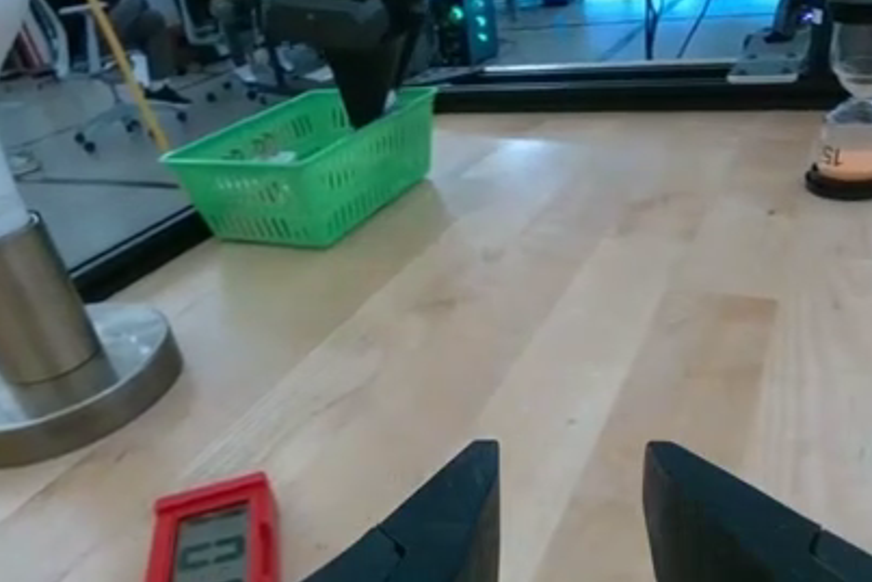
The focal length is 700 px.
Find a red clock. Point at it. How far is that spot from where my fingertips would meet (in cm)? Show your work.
Where the fingertips would meet: at (568, 465), depth ~ 11.0 cm
Red clock: at (210, 565), depth ~ 19.7 cm
Ahead = object depth - fingertip depth = 19.7 - 11.0 = 8.7 cm
Right of the fingertips ~ -9.3 cm
Down from the fingertips ~ 4.4 cm
Total distance = sqrt(ahead**2 + right**2 + down**2) = sqrt(8.7**2 + (-9.3)**2 + 4.4**2) = 13.5 cm
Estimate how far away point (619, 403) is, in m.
0.254
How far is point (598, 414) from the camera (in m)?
0.251
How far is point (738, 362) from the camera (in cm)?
26.6
